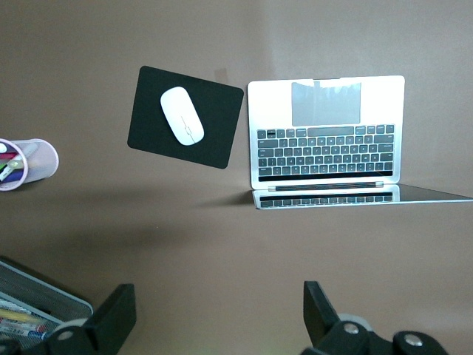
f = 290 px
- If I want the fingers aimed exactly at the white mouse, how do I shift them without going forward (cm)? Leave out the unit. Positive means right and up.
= (-9.9, +15.3)
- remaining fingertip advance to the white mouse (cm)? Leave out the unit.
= 39.4
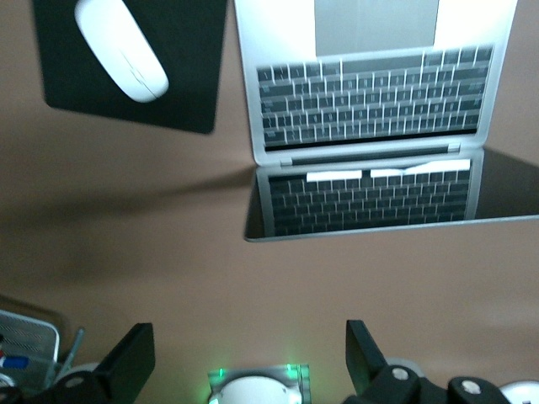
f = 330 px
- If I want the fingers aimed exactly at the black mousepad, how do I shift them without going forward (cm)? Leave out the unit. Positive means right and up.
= (-8.8, +24.0)
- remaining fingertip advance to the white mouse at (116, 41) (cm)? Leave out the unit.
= 20.2
